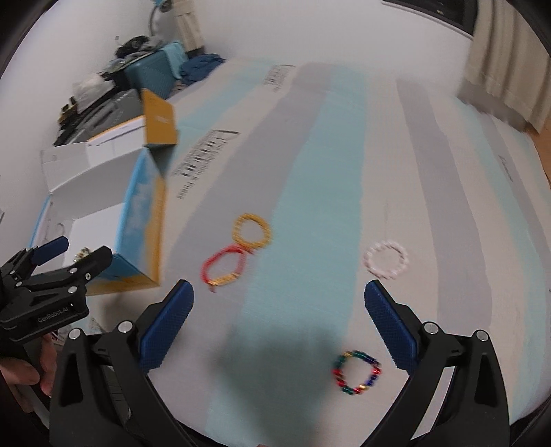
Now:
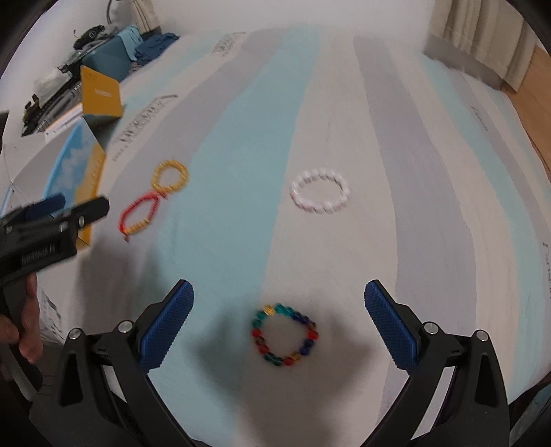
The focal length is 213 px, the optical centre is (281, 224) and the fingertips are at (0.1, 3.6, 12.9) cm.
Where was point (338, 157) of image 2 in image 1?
[399, 227]
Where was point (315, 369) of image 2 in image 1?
[376, 395]
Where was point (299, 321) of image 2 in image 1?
[368, 362]
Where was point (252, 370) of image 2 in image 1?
[332, 399]
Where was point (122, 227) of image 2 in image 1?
[206, 277]
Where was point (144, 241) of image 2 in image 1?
[235, 295]
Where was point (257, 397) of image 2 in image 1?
[331, 418]
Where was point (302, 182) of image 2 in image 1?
[374, 251]
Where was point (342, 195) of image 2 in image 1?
[403, 264]
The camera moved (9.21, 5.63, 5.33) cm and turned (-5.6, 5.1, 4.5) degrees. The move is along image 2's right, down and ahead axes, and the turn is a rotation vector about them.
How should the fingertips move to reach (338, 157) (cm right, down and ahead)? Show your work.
Match in image 1: (399, 227)
Lens distortion: too large to triangulate
Estimated depth ≈ 30.1 cm
Right of the camera ≈ 8.7 cm
Down from the camera ≈ -10.0 cm
Offset = (right, down, depth) - fingertips = (8.7, -10.0, 30.1) - (0.1, 3.6, 12.9) = (8.6, -13.6, 17.2) cm
Between the fingers? no
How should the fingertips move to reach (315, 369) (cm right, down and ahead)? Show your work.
Match in image 1: (376, 395)
Lens distortion: too large to triangulate
Estimated depth ≈ 17.2 cm
Right of the camera ≈ 3.4 cm
Down from the camera ≈ 14.4 cm
Offset = (right, down, depth) - fingertips = (3.4, 14.4, 17.2) - (0.1, 3.6, 12.9) = (3.3, 10.8, 4.3) cm
Between the fingers? no
